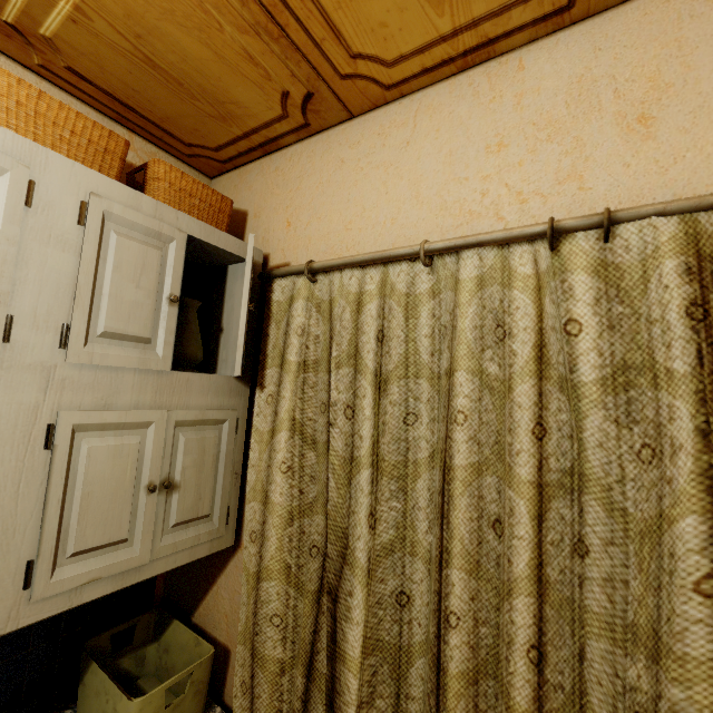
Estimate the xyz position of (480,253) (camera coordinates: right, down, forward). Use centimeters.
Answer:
(30, -25, 87)

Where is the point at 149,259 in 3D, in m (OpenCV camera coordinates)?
(-0.60, -0.28, 1.04)

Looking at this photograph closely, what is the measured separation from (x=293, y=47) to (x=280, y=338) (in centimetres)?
85

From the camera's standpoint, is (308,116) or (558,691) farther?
(308,116)

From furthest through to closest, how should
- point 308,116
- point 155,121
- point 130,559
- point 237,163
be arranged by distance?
point 237,163
point 155,121
point 308,116
point 130,559

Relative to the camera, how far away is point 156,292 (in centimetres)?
105

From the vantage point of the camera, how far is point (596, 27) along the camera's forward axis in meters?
0.88

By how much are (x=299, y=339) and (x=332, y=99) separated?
32.4 inches

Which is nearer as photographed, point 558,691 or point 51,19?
point 558,691

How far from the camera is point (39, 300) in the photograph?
0.84 m

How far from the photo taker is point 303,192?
4.54ft

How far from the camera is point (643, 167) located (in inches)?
31.4

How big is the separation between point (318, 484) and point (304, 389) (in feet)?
0.99

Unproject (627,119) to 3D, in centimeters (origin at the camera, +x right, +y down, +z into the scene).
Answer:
(63, -55, 82)

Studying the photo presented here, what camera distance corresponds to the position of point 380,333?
99 centimetres

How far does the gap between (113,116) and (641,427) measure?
6.32ft

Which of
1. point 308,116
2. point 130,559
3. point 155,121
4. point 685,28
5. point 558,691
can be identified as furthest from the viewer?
point 155,121

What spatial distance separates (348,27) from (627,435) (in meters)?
1.20

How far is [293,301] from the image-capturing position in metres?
1.19

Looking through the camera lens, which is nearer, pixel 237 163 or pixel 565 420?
pixel 565 420

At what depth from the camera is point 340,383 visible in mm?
1004

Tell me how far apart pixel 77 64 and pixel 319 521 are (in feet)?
5.40

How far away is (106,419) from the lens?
0.95m
